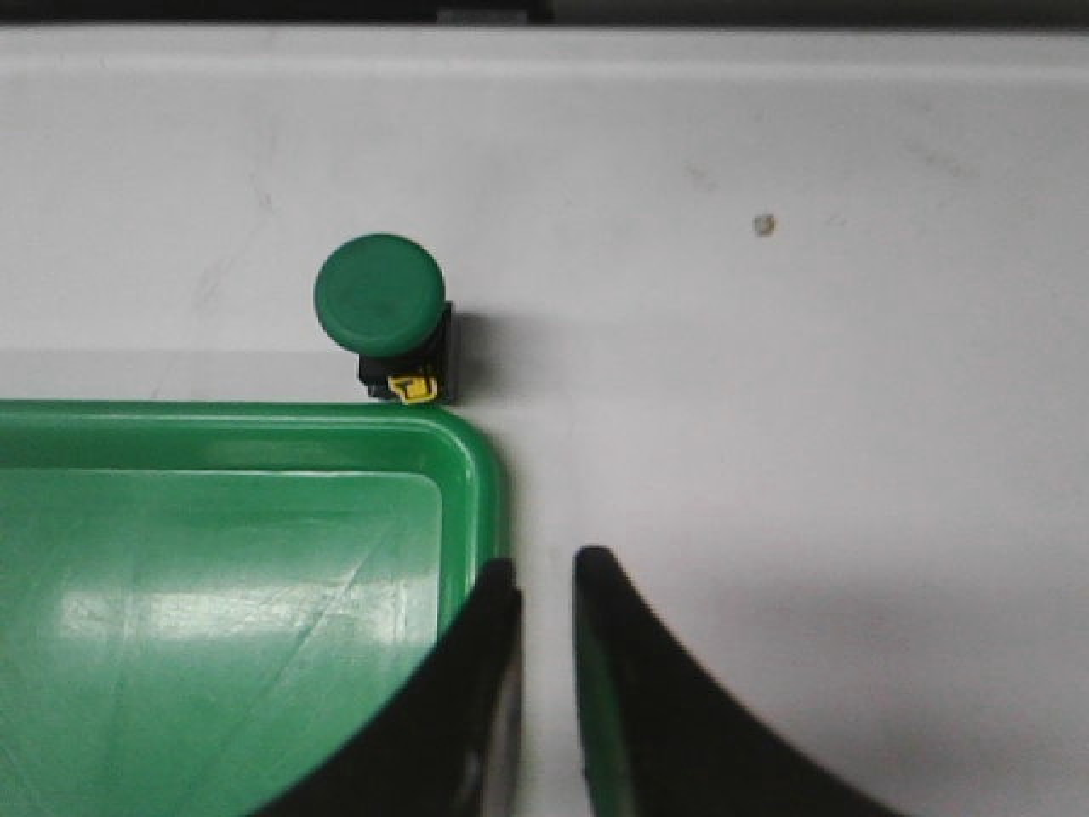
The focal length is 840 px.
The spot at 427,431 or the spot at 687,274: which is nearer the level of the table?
spot at 687,274
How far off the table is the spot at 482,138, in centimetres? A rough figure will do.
0
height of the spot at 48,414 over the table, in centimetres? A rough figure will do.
3
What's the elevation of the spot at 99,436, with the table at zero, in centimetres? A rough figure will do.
2
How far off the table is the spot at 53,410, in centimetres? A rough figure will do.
3
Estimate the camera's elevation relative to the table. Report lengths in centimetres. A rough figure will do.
31
